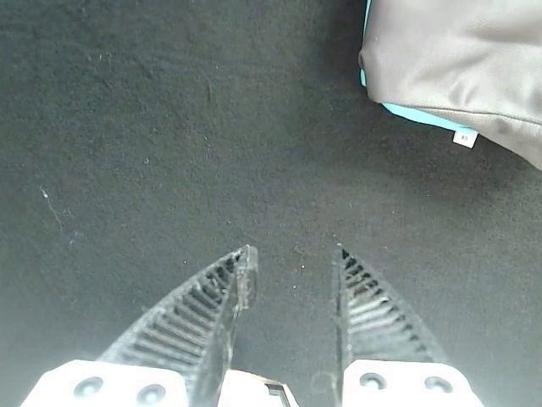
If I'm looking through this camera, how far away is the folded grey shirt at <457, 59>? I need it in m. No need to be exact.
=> 0.20 metres
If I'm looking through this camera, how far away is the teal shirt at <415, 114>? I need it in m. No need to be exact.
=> 0.23 metres
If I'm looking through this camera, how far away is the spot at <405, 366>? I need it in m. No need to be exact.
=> 0.08 metres
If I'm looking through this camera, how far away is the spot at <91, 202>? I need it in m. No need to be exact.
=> 0.26 metres
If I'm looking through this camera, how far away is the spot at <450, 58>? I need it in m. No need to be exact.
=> 0.20 metres
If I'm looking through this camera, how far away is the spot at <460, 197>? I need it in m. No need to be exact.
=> 0.27 metres
